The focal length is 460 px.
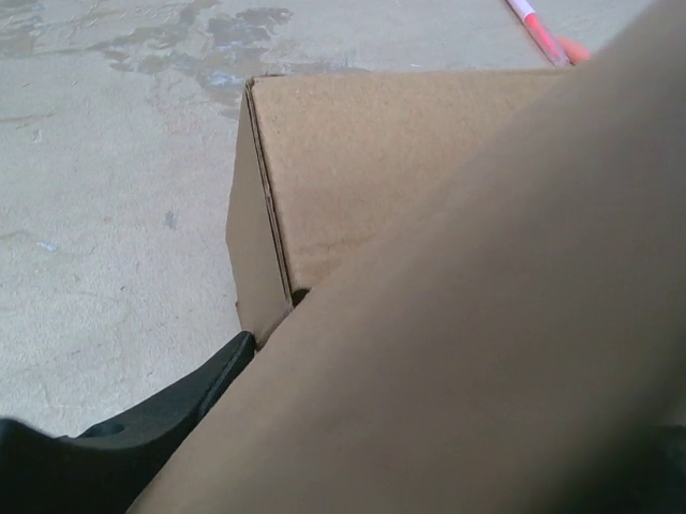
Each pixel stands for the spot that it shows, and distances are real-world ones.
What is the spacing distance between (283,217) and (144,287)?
0.399 ft

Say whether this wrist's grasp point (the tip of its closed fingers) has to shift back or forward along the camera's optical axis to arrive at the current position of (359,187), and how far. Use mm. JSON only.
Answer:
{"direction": "back", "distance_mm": 51}

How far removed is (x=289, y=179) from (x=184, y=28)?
259mm

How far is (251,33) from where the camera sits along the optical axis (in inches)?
11.79

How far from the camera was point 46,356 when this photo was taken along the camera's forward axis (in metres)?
0.167

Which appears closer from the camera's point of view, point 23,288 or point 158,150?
point 23,288

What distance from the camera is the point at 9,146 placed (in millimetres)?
223

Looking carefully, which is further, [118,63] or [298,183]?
[118,63]

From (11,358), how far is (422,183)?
164 millimetres

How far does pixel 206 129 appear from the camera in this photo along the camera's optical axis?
24.5 cm

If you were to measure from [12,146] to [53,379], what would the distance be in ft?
0.434

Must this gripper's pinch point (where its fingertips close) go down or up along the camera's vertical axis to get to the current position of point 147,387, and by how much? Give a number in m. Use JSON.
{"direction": "down", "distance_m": 0.022}

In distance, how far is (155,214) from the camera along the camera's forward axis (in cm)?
20.9

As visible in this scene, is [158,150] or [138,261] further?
[158,150]

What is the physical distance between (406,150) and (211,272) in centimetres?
12.1

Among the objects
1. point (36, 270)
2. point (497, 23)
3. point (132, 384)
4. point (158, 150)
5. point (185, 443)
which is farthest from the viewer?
point (497, 23)

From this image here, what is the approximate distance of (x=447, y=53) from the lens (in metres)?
0.308

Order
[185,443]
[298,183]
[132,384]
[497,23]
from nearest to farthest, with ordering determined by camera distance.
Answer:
[185,443], [298,183], [132,384], [497,23]

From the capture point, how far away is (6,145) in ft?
0.734

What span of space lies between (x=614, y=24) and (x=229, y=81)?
0.963 feet

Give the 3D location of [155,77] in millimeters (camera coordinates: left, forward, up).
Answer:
(110, 264, 105)

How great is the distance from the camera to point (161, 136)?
0.782ft

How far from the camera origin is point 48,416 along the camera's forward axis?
155 millimetres

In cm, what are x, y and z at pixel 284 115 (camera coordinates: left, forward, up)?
(1.3, 9.8, 3.0)

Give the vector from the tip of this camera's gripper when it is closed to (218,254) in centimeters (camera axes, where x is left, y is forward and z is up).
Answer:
(4.1, 5.3, 2.7)

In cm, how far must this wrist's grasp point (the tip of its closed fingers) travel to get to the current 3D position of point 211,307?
5.5

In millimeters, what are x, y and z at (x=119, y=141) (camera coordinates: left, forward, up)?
(116, 232, 59)
